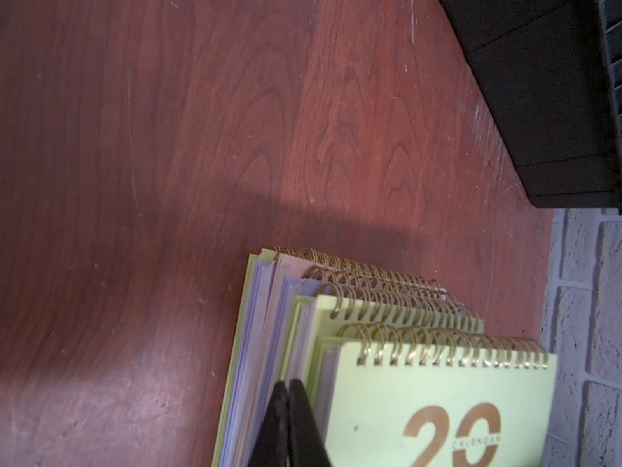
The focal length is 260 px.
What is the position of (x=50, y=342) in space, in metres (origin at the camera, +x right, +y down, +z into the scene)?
(-0.110, 0.043, 0.101)

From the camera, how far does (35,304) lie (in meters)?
0.098

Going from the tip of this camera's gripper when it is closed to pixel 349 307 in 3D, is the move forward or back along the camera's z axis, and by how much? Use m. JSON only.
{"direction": "forward", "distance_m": 0.021}

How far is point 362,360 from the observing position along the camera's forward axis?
10.4 centimetres

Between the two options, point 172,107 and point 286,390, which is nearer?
point 286,390

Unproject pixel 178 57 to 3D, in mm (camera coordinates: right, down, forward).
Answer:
(-68, -84, 128)

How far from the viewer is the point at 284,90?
16.7 cm

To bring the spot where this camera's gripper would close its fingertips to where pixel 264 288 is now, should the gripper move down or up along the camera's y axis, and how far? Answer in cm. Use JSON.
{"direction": "up", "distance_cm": 2.5}

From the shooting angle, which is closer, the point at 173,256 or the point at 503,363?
the point at 173,256

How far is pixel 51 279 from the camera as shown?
0.101 m

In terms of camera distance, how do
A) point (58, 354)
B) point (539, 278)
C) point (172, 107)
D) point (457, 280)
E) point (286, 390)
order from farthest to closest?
point (539, 278) → point (457, 280) → point (172, 107) → point (58, 354) → point (286, 390)

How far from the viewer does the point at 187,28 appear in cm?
13.1

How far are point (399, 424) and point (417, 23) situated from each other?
0.981 ft

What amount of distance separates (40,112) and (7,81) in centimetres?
1.3

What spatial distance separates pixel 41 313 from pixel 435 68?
0.344 meters

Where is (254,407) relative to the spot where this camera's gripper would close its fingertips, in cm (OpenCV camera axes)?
(-2.0, 2.5, 2.6)

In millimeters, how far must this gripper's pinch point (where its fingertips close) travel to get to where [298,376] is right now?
5

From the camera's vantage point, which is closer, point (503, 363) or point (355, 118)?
point (503, 363)

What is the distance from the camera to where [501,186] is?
381 mm

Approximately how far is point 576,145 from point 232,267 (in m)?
0.409

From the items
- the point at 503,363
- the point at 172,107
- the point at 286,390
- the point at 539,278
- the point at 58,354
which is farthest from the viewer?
the point at 539,278

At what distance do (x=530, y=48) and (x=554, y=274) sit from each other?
454 millimetres

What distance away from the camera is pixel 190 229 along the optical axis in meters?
0.134

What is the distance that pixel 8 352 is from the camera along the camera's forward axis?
93 millimetres

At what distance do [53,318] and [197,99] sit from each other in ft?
0.379

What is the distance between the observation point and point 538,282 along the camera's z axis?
489 millimetres

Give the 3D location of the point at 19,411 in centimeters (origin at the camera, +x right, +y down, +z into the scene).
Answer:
(-11.8, 6.7, 9.6)
